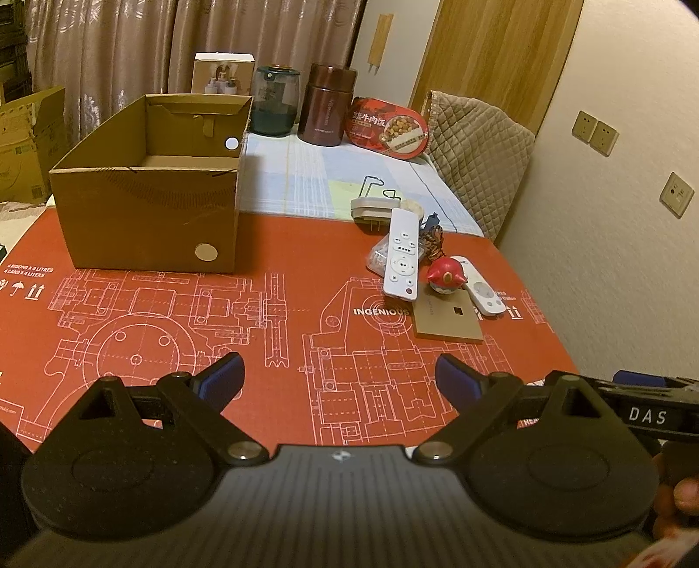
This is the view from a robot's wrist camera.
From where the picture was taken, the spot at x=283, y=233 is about 44 centimeters away.
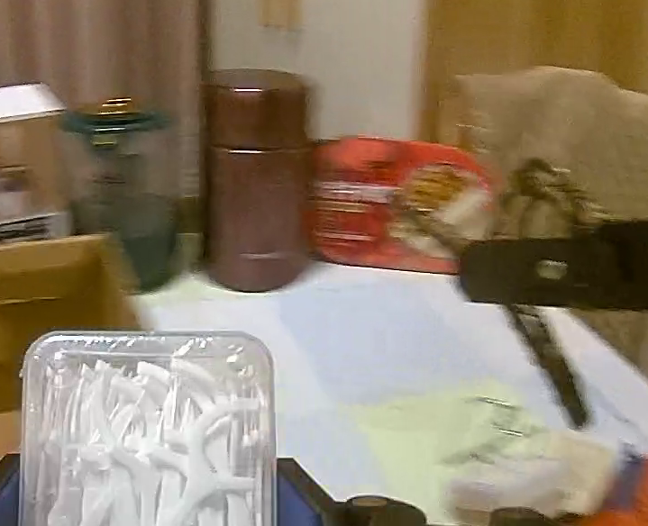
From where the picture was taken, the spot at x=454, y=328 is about 61 centimeters away.
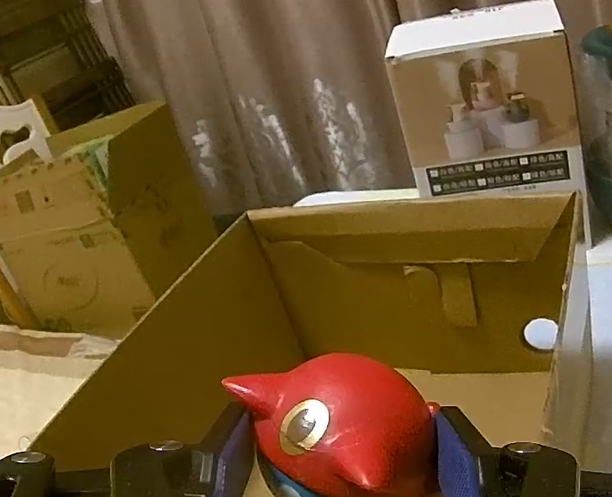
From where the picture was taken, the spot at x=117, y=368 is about 31 centimeters away.
